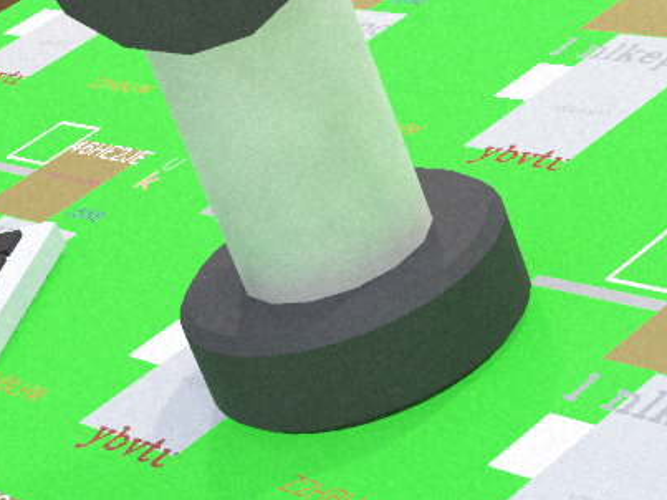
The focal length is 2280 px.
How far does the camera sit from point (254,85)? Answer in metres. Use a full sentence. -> From where the picture was taken, point (254,85) is about 0.652 m away.
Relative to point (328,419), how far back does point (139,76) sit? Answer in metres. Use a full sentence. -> The difference in camera distance, point (139,76) minus point (328,419), is 0.345 m.
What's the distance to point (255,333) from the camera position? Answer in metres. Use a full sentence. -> The camera sees point (255,333) at a depth of 0.677 m.
